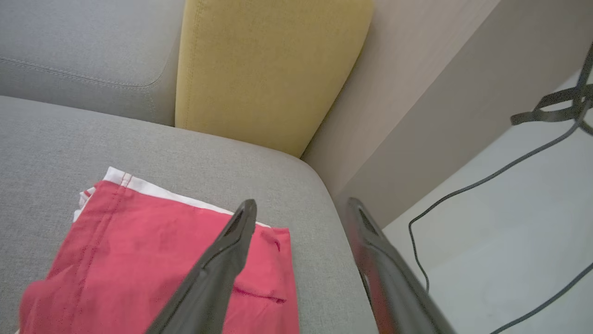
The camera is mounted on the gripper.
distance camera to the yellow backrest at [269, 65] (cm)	41.0
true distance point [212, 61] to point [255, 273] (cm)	34.3
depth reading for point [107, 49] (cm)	47.9
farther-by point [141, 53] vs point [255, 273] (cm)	29.4
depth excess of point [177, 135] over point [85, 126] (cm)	7.0
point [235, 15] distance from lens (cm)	34.8
